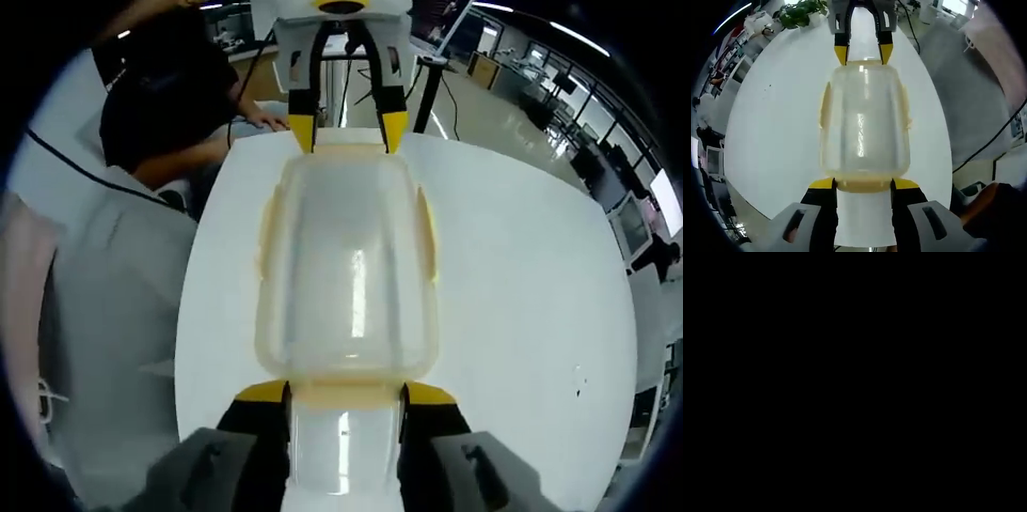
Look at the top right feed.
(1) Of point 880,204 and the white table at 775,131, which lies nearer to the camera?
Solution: Point 880,204
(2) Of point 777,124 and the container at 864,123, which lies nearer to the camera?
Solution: The container at 864,123
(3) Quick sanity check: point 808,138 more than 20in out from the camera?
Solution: No
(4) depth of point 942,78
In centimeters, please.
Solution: 32.1cm
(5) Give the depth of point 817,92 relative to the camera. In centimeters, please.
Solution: 27.8cm
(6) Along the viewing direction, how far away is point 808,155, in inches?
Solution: 9.0in
